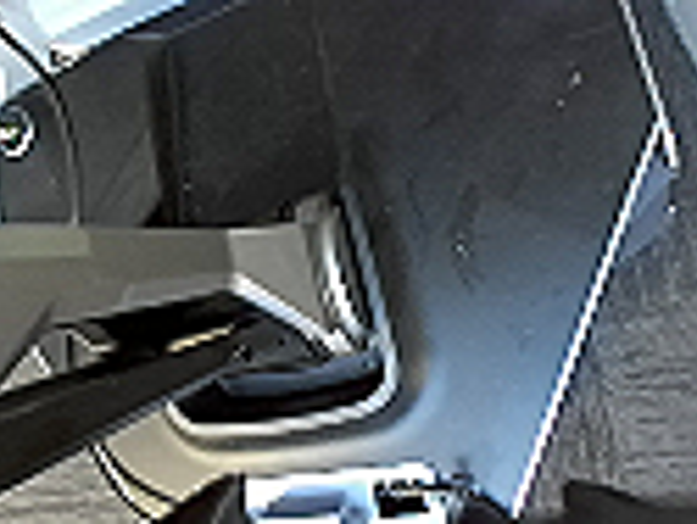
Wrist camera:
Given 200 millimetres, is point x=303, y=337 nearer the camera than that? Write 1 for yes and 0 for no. 0
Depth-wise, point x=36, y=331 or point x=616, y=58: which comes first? point x=36, y=331
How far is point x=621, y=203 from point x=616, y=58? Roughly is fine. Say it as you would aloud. one hundred nine millimetres
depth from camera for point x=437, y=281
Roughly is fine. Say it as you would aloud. three hundred ninety-eight millimetres
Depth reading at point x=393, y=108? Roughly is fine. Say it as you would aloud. four hundred nineteen millimetres
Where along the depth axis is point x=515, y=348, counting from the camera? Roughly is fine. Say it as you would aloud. three hundred seventy-nine millimetres
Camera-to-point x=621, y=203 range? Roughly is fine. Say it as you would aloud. three hundred sixty-six millimetres
